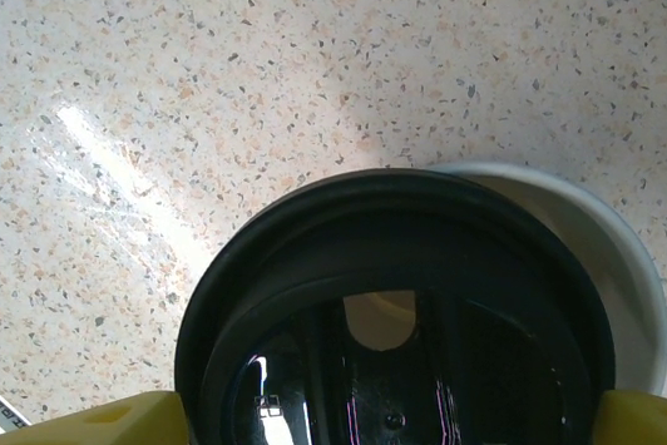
Q1. Distance of the takeout coffee located at (393,403) from the lens?
A1. 0.094 m

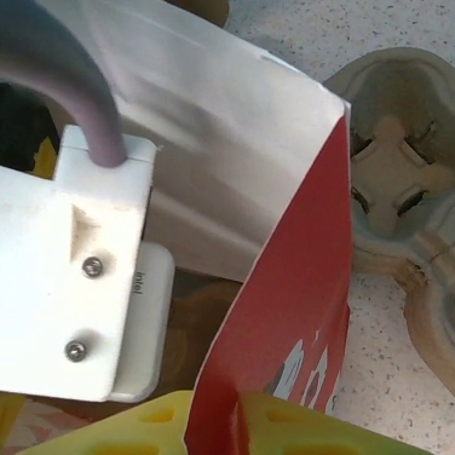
Q2. Distance of the red-and-white paper bag located at (294,305) from the lens?
A2. 0.106 m

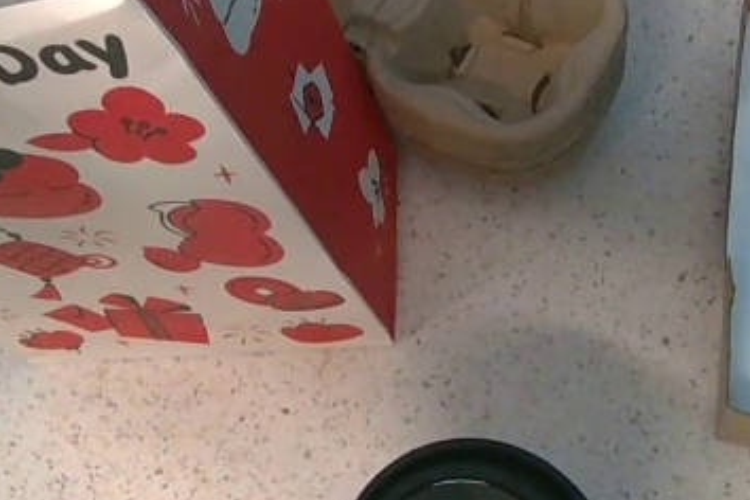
Q3. Distance of the bag located at (98,106) from the lens?
A3. 0.235 m

